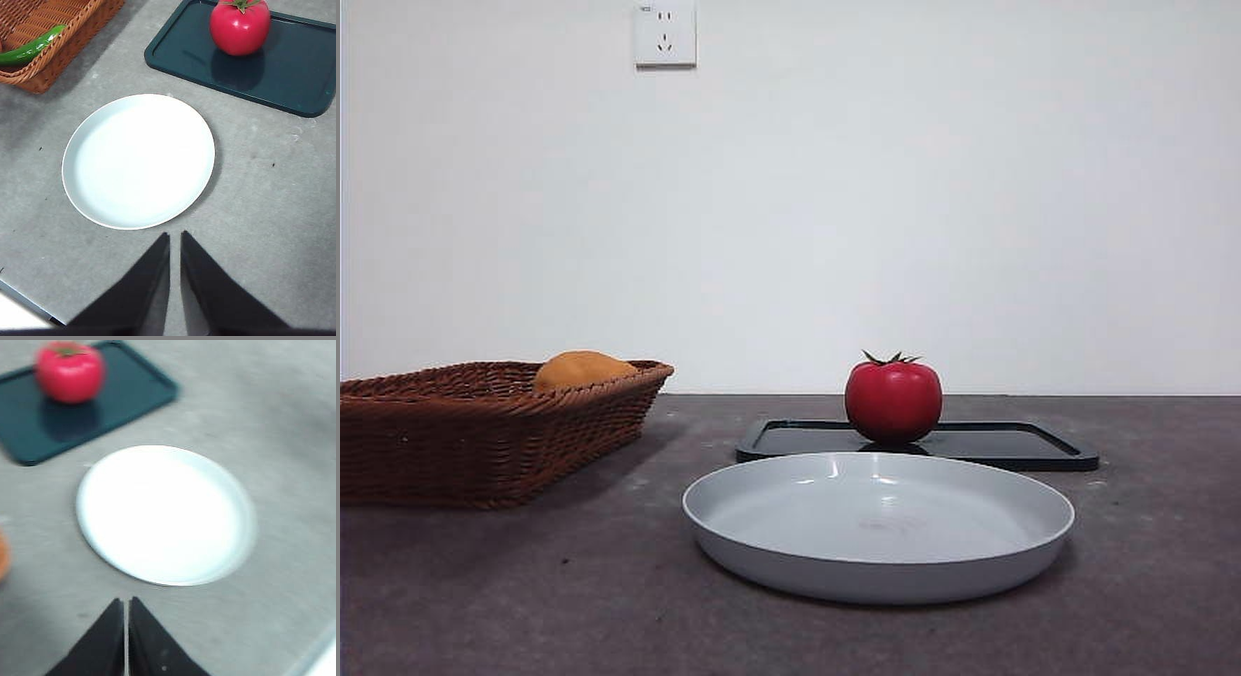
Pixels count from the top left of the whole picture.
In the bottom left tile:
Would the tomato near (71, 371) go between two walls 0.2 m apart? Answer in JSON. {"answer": true}
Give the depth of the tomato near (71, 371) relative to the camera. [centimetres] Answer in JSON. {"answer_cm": 50.8}
